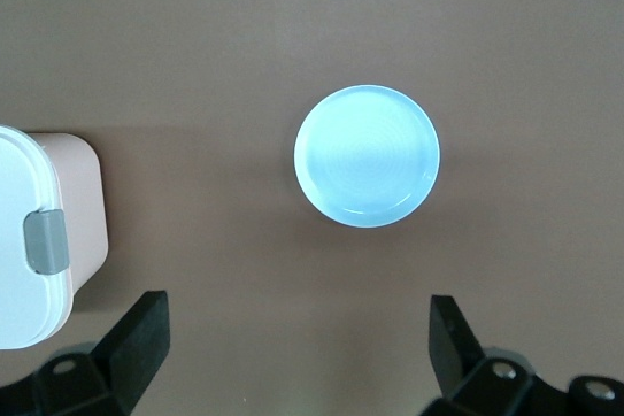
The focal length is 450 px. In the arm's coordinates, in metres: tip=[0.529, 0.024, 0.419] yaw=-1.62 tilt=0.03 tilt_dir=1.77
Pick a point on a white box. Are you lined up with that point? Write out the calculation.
White box: pixel (8, 233)
Spot straight below the gripper: (331, 149)
Gap right in the image ≈ -0.318 m
Gap up in the image ≈ -0.061 m
Image right, in the arm's axes = (cos(yaw), sin(yaw)) = (cos(-1.62), sin(-1.62)) = (-0.049, -0.999)
Image up, in the arm's axes = (-sin(yaw), cos(yaw)) = (0.999, -0.049)
Move = gap right × image right + gap up × image up = -0.318 × (-0.049, -0.999) + (-0.061) × (0.999, -0.049) = (-0.045, 0.321) m
Target = tip + move = (0.529, 0.024) + (-0.045, 0.321) = (0.484, 0.345) m
Distance to move = √((-0.045)² + 0.321²) = 0.324 m
Lined up (within 0.02 m)? 0.324 ≥ 0.02, so no
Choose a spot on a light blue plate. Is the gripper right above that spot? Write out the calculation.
Light blue plate: pixel (367, 155)
Spot straight below the gripper: (331, 149)
Gap right in the image ≈ 0.045 m
Gap up in the image ≈ -0.009 m
Image right, in the arm's axes = (cos(yaw), sin(yaw)) = (cos(-1.62), sin(-1.62)) = (-0.049, -0.999)
Image up, in the arm's axes = (-sin(yaw), cos(yaw)) = (0.999, -0.049)
Move = gap right × image right + gap up × image up = 0.045 × (-0.049, -0.999) + (-0.009) × (0.999, -0.049) = (-0.011, -0.045) m
Target = tip + move = (0.529, 0.024) + (-0.011, -0.045) = (0.518, -0.021) m
Distance to move = √((-0.011)² + (-0.045)²) = 0.046 m
Lined up (within 0.02 m)? 0.046 ≥ 0.02, so no
